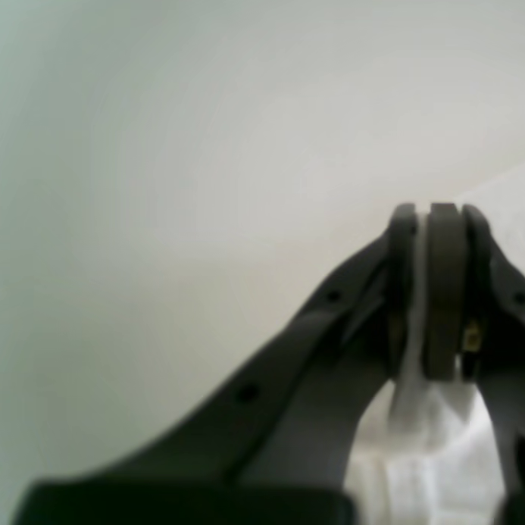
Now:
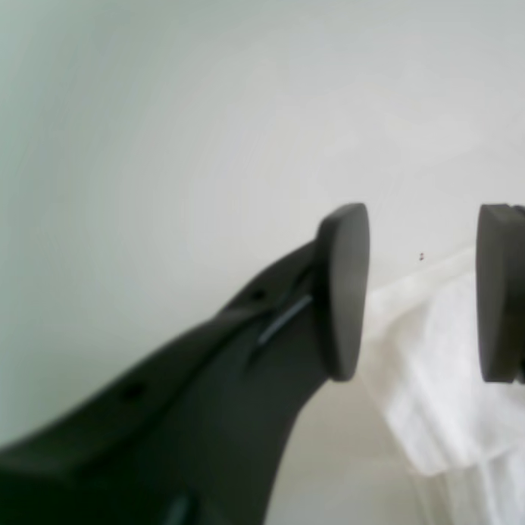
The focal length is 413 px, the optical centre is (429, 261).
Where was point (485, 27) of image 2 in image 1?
hidden
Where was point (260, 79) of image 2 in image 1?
[280, 263]
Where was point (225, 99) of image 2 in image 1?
[236, 270]
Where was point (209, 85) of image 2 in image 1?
[223, 250]
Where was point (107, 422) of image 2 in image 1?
on the gripper
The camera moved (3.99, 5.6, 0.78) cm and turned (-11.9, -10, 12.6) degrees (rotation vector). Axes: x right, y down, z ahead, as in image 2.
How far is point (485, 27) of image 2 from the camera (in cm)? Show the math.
In image 1: hidden, so can't triangulate
Depth ≈ 15.6 cm
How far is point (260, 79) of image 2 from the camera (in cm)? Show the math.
In image 1: (280, 263)
Lens distortion: small
Without the rotation = (280, 263) rotated by (11.9, 10, -12.6) degrees = (350, 202)
Shift in y = 202 − 79 = 123 px
Pixels from centre = 202 − 261 = -59 px
Depth = (focal length × move down − pixels from centre × move ahead) ÷ shift = (413 × 5.6 − (-59) × 0.78) ÷ 123 = (2312.8 − (-46.02)) ÷ 123 = 2358.82 ÷ 123 = 19.2 cm
